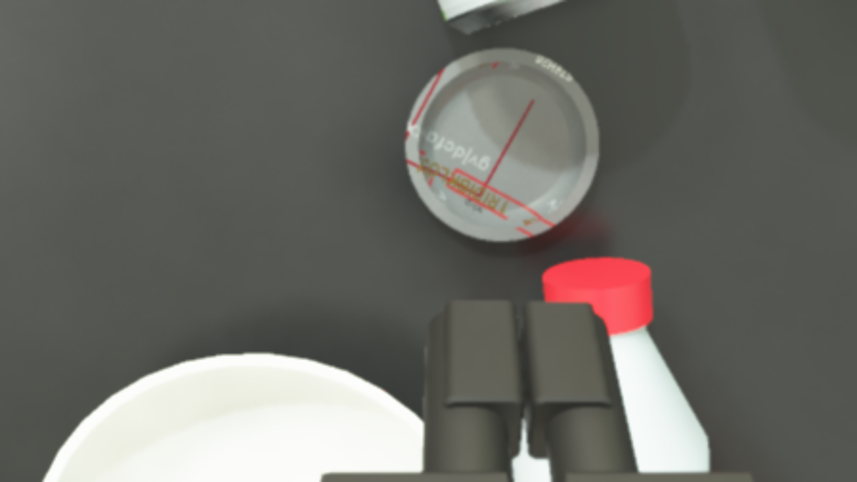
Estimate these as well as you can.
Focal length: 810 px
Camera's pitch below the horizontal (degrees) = 76
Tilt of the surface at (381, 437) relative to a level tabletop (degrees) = 35
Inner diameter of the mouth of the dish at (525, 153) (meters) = 0.051
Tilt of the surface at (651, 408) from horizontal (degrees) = 38
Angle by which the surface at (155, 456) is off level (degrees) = 33
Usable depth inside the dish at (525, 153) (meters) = 0.007
